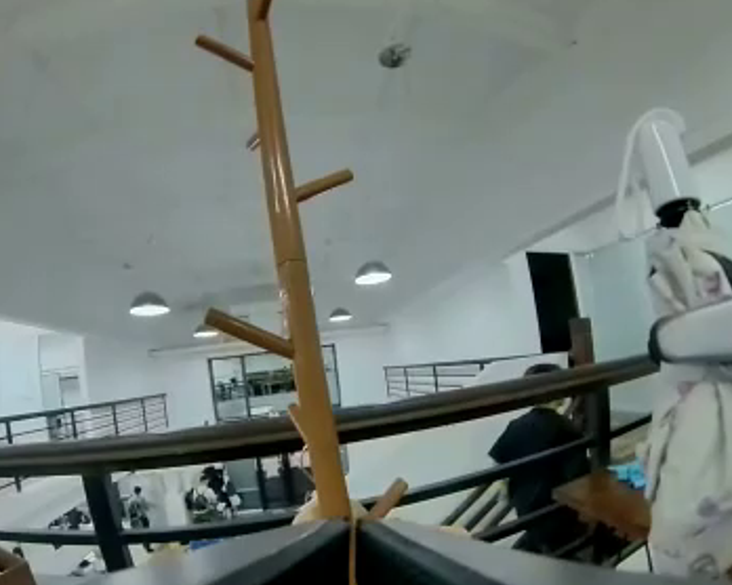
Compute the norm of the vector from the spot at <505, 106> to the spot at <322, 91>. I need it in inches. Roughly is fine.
73 inches
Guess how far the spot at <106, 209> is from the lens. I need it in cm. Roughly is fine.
310 centimeters
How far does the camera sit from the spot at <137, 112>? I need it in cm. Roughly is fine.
237 centimeters
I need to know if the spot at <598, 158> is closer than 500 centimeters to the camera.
yes
